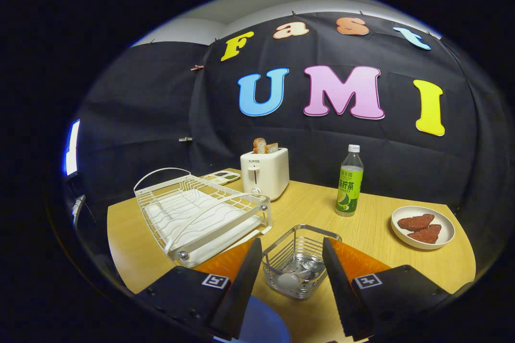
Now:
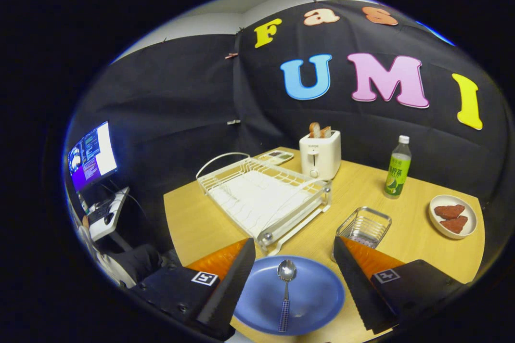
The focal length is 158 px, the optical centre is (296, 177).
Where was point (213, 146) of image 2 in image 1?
[164, 164]
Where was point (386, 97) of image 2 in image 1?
[339, 111]
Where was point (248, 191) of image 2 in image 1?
[182, 209]
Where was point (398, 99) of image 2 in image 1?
[352, 112]
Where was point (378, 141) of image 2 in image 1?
[329, 159]
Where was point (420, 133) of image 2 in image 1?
[374, 146]
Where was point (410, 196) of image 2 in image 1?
[367, 211]
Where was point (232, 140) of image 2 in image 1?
[182, 159]
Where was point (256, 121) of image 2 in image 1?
[208, 140]
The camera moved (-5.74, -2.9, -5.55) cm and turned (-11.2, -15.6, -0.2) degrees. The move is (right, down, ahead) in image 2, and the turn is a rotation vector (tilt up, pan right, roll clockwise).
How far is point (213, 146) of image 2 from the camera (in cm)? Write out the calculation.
Same point in image 1: (164, 164)
Lens distortion: too large to triangulate
Estimated depth ≈ 98.1 cm
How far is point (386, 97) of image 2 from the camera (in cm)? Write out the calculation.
Same point in image 1: (339, 111)
Lens distortion: too large to triangulate
Estimated depth ≈ 49.8 cm
